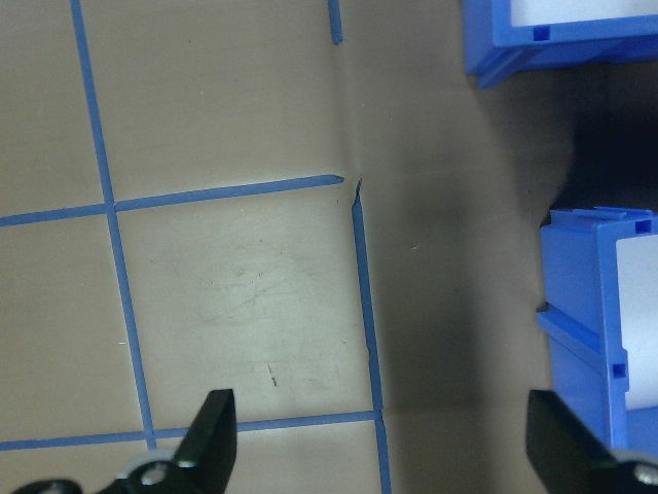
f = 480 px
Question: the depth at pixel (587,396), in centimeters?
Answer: 36.7 cm.

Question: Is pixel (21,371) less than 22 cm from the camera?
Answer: No.

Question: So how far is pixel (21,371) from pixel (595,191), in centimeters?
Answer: 60.6 cm.

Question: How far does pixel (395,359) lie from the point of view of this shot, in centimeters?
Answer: 47.4 cm.

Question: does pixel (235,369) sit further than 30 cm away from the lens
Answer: Yes.

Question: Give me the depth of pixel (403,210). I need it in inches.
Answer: 17.9 in.

